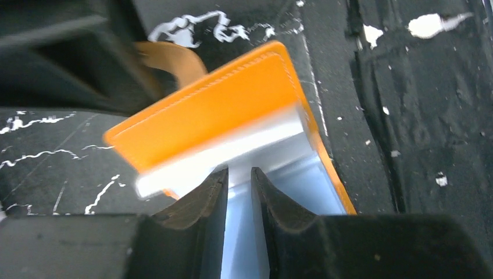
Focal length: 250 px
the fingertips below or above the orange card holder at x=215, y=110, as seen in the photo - below
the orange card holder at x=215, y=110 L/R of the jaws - left
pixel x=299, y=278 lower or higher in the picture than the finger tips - lower
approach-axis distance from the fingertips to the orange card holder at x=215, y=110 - 13 mm
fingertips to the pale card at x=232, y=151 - 16 mm
